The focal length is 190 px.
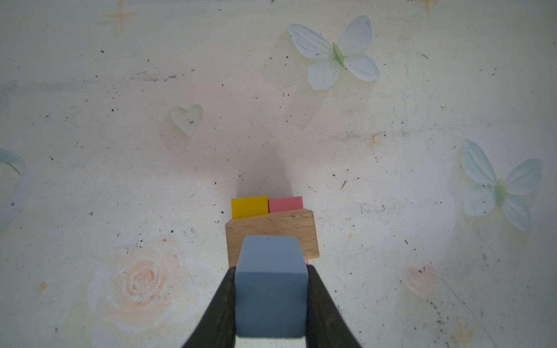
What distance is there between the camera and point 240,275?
7.8cm

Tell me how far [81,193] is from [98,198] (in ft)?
0.056

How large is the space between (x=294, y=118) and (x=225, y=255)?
15.4 cm

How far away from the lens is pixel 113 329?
180 mm

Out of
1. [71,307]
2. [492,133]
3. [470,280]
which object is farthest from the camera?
[492,133]

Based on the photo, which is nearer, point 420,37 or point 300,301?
point 300,301

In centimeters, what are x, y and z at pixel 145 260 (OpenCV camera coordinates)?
(-12.3, 8.4, 19.0)

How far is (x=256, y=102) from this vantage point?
0.219 metres

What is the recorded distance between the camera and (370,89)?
0.231m

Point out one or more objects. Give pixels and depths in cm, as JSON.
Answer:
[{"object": "blue cube", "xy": [271, 289], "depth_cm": 7.8}]

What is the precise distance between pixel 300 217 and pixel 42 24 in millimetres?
331

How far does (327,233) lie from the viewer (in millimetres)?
206

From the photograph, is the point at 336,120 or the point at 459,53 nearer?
the point at 336,120

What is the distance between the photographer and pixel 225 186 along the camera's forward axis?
204mm

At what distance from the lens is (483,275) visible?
21.3 cm

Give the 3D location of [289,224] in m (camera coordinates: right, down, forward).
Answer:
(0.012, 0.035, 0.129)

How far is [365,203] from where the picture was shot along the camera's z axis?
0.700ft

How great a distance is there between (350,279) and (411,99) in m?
0.207
